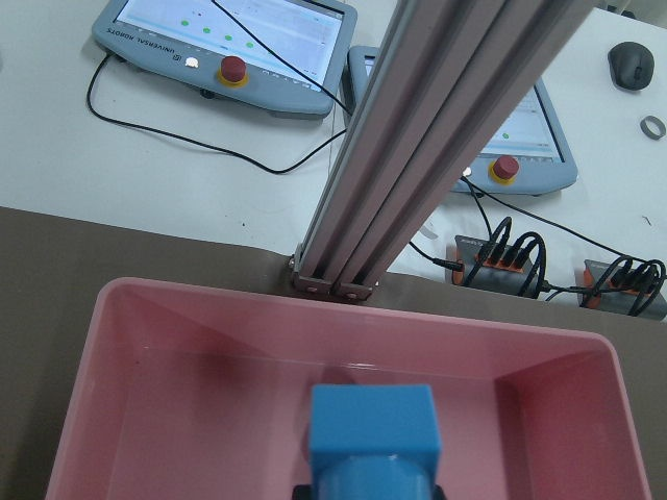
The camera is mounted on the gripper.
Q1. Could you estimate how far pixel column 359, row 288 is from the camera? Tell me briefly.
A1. Looking through the camera, pixel column 359, row 288 is about 15.2 inches away.

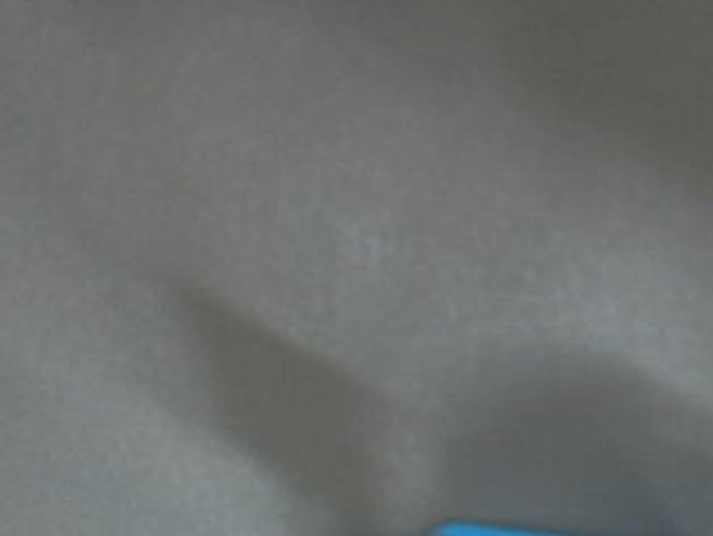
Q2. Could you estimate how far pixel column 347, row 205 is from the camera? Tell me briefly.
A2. Looking through the camera, pixel column 347, row 205 is about 4.0 inches away.

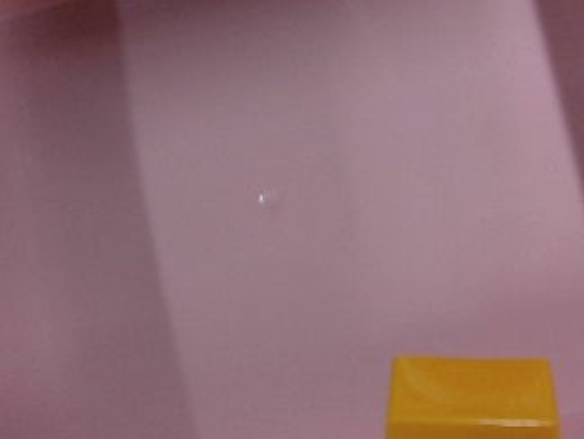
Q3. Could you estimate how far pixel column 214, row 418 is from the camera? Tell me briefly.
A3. Looking through the camera, pixel column 214, row 418 is about 14.3 inches away.

